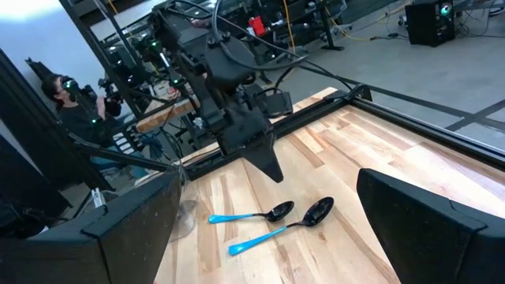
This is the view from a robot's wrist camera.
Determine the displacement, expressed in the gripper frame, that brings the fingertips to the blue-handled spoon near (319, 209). right: 10.7 cm, down: 20.3 cm, forward: 27.1 cm
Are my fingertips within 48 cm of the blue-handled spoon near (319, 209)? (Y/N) Y
